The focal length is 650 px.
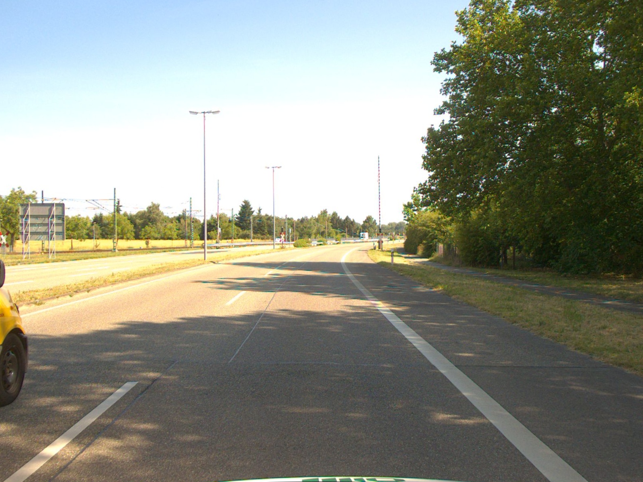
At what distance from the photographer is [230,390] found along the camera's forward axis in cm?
655

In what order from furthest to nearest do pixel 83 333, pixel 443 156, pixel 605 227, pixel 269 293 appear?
pixel 443 156
pixel 605 227
pixel 269 293
pixel 83 333

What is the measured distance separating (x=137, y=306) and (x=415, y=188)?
77.3 ft

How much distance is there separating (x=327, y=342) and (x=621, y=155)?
75.0 feet

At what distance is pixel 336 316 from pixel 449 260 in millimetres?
40718

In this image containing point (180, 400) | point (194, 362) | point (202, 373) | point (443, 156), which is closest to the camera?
point (180, 400)

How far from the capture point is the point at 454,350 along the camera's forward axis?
9.06 metres

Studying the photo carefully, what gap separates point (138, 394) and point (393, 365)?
10.1ft

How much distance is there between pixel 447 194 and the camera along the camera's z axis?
33899mm

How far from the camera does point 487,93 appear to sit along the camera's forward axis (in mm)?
32362

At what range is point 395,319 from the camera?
41.0ft

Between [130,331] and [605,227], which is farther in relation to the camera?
[605,227]

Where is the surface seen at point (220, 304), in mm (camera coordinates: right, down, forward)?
(-2338, 1399, 14983)

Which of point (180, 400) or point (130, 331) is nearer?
point (180, 400)

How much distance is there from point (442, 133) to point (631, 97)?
15500 millimetres

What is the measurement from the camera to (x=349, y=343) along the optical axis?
31.5 feet

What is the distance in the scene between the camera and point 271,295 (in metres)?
17.5

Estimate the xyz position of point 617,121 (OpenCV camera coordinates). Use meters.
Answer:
(9.65, -3.74, 21.22)

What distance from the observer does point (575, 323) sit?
490 inches

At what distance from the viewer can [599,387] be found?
682cm

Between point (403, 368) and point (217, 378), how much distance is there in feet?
7.21

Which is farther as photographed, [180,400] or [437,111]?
[437,111]

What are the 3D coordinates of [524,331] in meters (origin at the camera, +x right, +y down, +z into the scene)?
(3.44, 1.46, 11.04)
